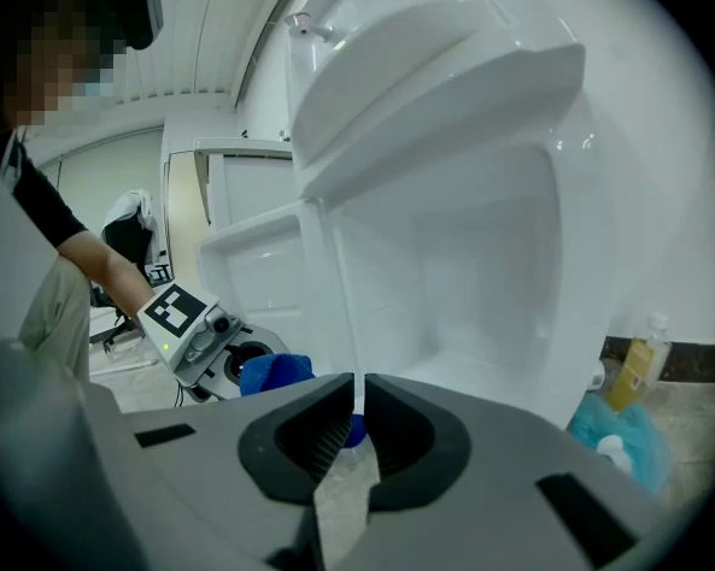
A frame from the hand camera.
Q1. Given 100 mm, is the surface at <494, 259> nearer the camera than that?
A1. no

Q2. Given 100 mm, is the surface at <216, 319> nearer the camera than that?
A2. no

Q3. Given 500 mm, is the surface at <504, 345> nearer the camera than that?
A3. yes

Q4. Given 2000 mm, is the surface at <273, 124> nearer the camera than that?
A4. yes

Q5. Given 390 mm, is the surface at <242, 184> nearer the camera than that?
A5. no

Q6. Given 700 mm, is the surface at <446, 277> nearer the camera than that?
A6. yes

